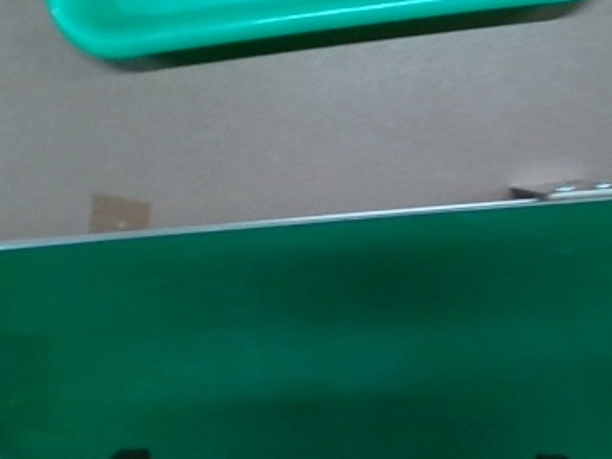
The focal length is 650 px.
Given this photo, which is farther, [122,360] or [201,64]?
[201,64]

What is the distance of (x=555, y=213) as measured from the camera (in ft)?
0.757

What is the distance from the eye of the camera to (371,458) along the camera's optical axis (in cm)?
25.2

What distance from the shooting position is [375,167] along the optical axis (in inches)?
12.16

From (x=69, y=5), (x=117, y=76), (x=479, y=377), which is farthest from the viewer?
(x=117, y=76)

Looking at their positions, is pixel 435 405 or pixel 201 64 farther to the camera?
pixel 201 64

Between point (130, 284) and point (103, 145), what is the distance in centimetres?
9.8

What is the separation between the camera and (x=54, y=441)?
27.2 centimetres

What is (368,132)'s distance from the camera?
0.308m

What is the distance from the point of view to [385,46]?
0.302 meters

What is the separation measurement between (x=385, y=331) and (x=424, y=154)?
0.098 metres

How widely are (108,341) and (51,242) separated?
0.145ft

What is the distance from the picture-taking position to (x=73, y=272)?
0.861 ft

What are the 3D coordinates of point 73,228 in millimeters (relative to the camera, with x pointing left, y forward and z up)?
(113, 337, 0)

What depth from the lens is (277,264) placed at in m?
0.250

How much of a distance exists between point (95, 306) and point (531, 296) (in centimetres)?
16.7

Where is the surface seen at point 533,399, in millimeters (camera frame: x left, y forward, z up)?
(-87, 240, -65)

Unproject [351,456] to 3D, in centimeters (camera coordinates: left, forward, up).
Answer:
(-1.8, 25.3, -8.9)

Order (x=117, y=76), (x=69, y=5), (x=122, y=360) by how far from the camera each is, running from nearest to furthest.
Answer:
1. (x=122, y=360)
2. (x=69, y=5)
3. (x=117, y=76)

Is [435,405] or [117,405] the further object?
[117,405]

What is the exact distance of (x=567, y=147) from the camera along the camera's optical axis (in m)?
0.293

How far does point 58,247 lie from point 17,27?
129mm
